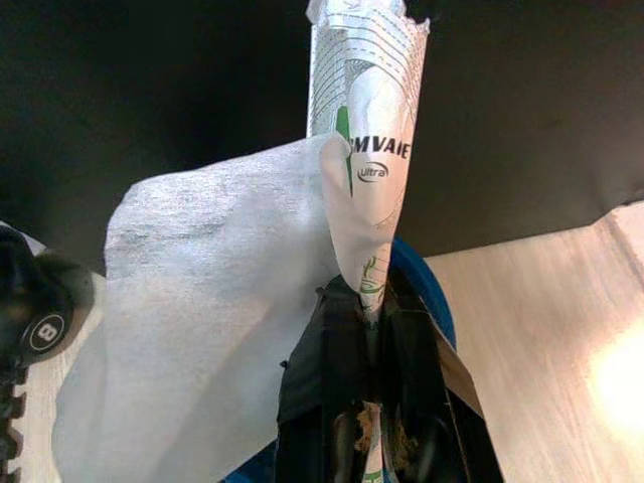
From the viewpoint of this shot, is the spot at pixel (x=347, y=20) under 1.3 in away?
no
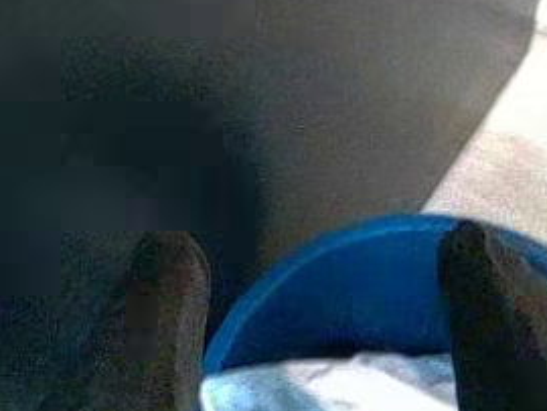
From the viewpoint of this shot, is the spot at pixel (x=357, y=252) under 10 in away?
no
